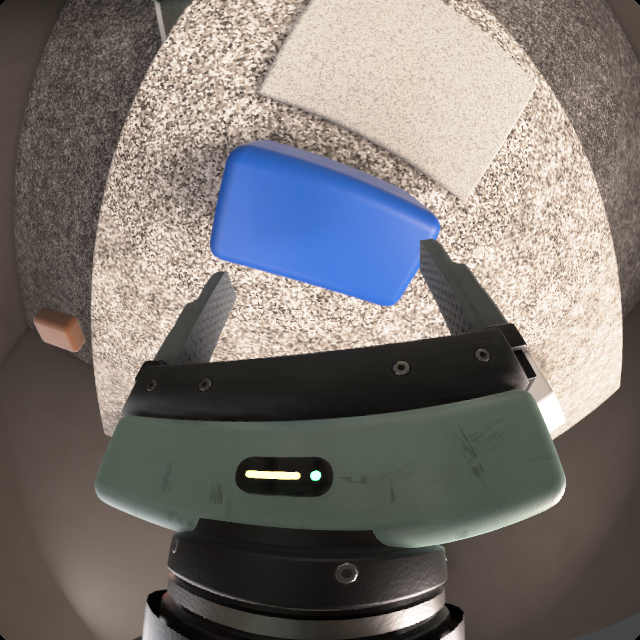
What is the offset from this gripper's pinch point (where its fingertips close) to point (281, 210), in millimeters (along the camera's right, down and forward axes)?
(-29, -50, 33)

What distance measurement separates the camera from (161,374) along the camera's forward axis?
0.073 meters

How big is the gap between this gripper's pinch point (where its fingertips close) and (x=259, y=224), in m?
0.073

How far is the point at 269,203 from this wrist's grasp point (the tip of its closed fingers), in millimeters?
72

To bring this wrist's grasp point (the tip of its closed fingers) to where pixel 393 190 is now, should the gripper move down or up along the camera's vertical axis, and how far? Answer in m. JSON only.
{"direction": "up", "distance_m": 0.080}

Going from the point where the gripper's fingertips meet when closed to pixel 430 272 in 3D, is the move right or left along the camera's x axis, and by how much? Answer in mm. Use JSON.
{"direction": "right", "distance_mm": 53}

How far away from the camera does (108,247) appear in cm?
29.6

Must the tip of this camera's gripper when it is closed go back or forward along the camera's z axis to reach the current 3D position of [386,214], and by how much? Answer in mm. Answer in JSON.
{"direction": "forward", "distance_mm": 36}

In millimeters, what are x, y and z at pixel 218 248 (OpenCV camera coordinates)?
(-81, -57, 200)

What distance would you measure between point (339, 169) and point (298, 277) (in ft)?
0.308

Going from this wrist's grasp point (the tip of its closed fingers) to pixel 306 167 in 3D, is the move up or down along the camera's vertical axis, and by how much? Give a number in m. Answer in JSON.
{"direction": "up", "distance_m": 0.077}

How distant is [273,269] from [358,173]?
113 mm

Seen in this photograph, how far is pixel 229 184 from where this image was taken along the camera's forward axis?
168 mm

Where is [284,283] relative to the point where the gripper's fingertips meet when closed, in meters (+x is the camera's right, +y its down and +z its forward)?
(-0.048, -0.019, 0.202)

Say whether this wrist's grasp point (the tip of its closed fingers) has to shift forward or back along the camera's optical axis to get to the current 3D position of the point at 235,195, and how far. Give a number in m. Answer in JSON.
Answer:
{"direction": "forward", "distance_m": 0.023}

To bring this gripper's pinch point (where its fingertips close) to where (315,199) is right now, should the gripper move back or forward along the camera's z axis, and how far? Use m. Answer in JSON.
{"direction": "forward", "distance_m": 0.028}

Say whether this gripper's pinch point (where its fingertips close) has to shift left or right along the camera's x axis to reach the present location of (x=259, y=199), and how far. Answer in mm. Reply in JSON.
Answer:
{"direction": "left", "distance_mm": 44}

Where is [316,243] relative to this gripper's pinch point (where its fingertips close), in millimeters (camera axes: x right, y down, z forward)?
(-4, -29, 51)

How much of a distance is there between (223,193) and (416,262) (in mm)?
162

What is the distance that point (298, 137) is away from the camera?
0.770ft
